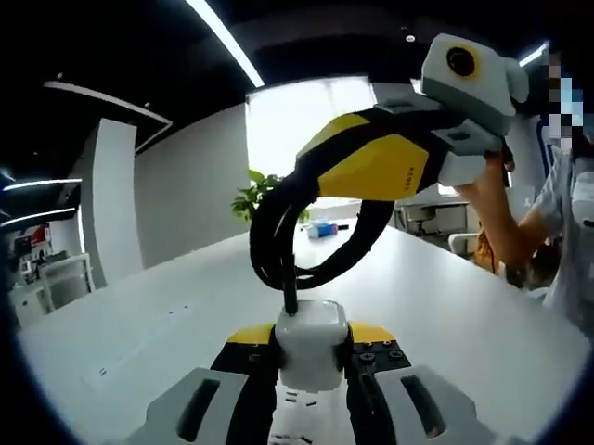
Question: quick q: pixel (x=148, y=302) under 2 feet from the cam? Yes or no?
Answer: yes

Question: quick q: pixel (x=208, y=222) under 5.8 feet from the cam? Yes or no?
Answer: no

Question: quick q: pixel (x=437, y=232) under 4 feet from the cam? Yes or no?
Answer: no

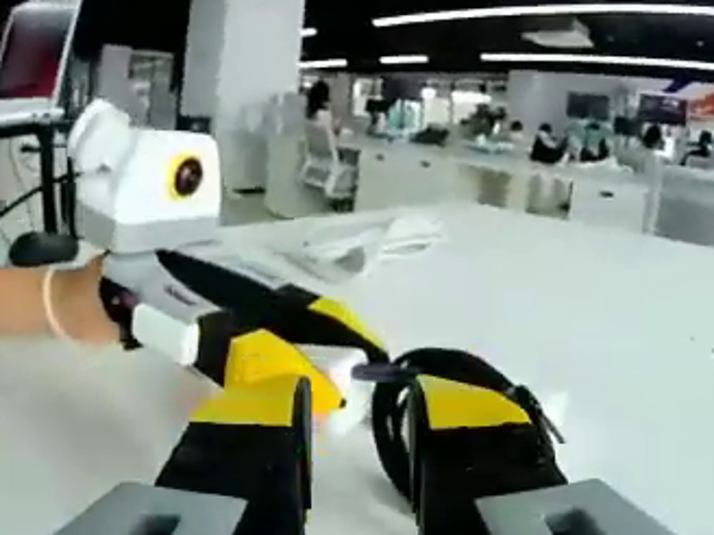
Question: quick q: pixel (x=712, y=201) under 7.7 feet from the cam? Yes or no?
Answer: yes

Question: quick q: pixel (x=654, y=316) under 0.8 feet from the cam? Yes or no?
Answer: no

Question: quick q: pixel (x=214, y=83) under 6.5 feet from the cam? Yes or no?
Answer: no

